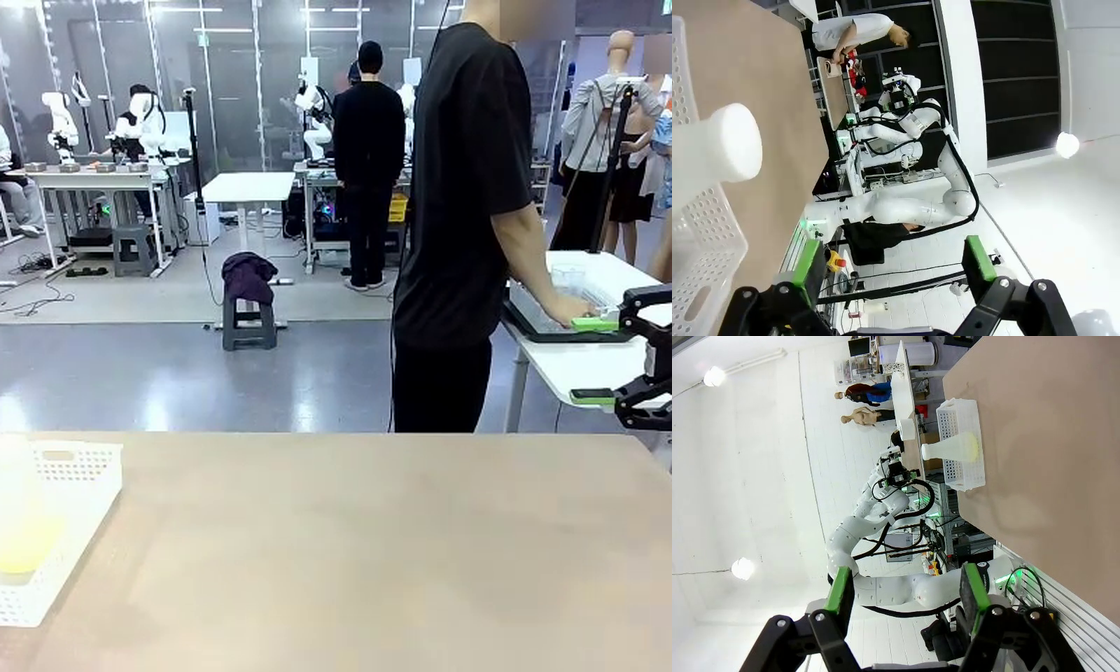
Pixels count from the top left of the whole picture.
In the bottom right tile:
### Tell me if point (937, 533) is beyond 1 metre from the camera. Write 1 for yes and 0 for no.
1

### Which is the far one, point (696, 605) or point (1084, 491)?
Point (696, 605).

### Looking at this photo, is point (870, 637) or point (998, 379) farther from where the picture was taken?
Point (870, 637).

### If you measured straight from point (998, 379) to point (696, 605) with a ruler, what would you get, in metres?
5.16 metres.

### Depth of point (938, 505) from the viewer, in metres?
2.08 metres.

